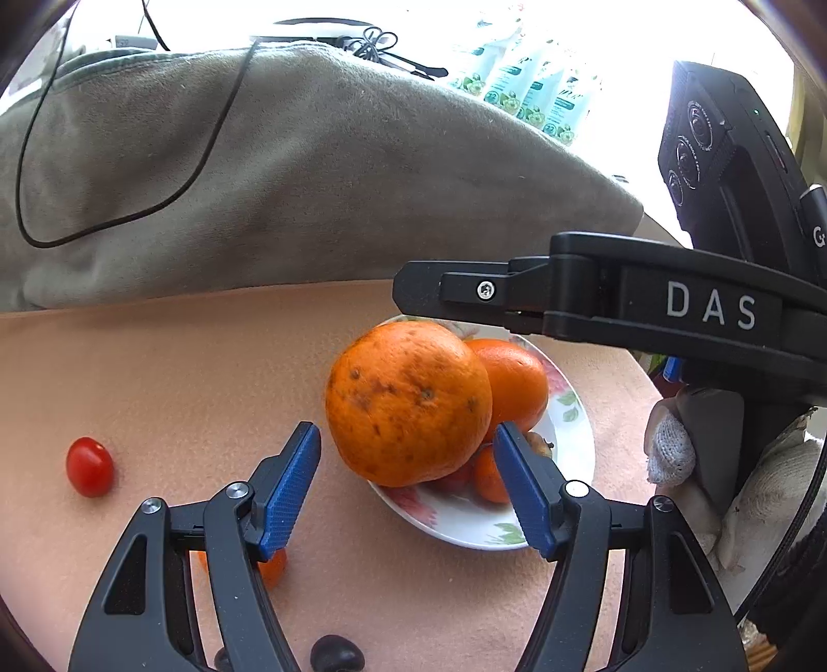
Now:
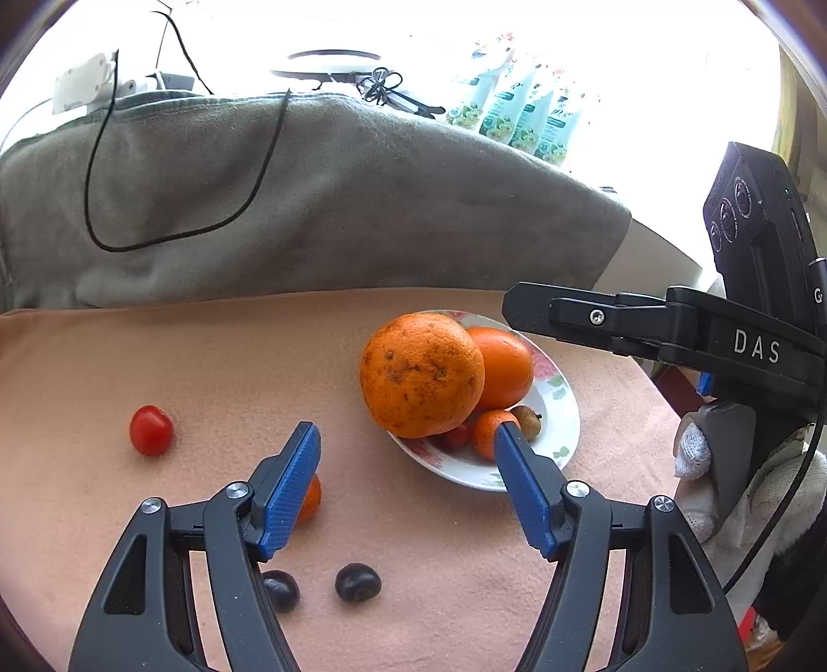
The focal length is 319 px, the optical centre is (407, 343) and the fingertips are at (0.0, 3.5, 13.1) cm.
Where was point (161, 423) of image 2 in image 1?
[97, 460]
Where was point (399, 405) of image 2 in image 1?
[370, 441]
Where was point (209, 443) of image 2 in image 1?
[154, 483]
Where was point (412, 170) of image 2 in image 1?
[405, 137]
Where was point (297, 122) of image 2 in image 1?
[263, 76]
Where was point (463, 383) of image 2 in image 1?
[460, 408]
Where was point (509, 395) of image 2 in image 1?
[522, 422]
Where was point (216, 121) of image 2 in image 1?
[163, 80]
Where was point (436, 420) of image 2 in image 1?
[423, 460]
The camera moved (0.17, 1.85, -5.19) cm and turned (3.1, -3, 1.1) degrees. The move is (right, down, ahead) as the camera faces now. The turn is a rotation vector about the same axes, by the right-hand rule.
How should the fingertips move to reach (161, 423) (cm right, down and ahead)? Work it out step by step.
Same point in image 1: (97, 460)
Lens distortion: too large to triangulate
Depth: about 15.0 cm
Right of the camera: about -15.4 cm
Down from the camera: about 5.0 cm
From the fingertips = (right, down, depth) - fingertips = (-15.4, 5.0, 15.0) - (0.0, 3.5, 13.1) = (-15.4, 1.5, 1.9) cm
Between the fingers? no
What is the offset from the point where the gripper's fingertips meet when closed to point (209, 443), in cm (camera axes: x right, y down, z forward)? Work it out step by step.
Same point in image 1: (154, 483)
Lens distortion: too large to triangulate
Depth: about 17.1 cm
Right of the camera: about -12.9 cm
Down from the camera: about 6.5 cm
From the fingertips = (right, down, depth) - fingertips = (-12.9, 6.5, 17.1) - (0.0, 3.5, 13.1) = (-12.9, 3.0, 4.0) cm
Between the fingers? no
